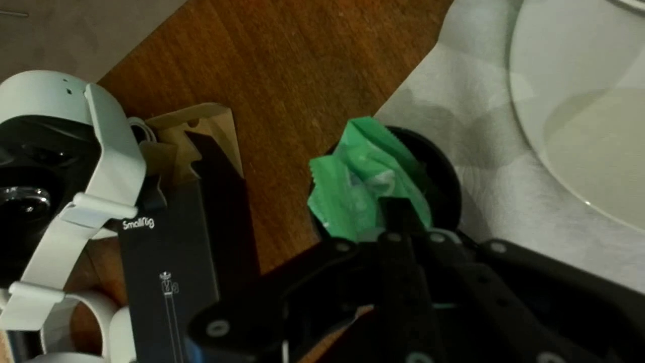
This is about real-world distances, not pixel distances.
The point at (362, 53) and the point at (430, 32) are 54 mm apart.
The point at (108, 102) appears at a camera distance of 312 mm.
The camera is separated from the point at (451, 19) by 274 mm.
The camera is separated from the point at (172, 243) by 274 mm.
Seen from the camera, the point at (430, 32) lies at a depth of 280 mm.
The range from the camera to the point at (403, 72) is 287 mm.
